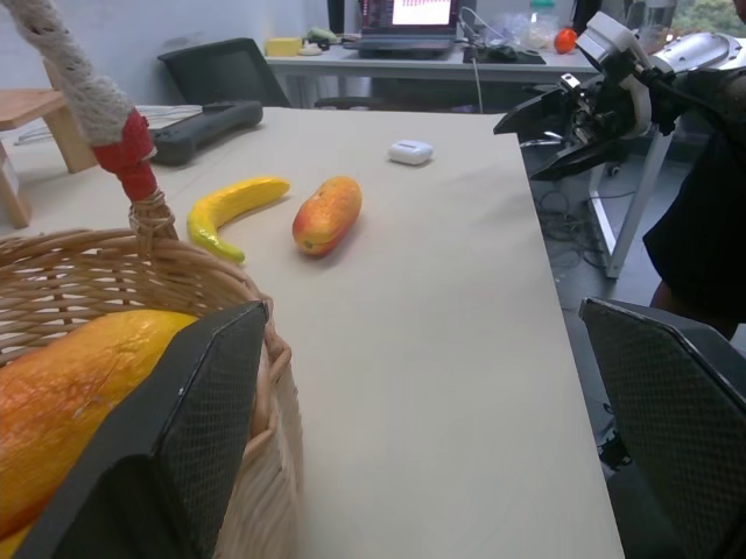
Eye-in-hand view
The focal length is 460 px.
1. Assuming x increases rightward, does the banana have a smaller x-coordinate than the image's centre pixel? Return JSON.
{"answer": "yes"}
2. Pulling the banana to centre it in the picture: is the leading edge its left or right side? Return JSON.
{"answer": "right"}
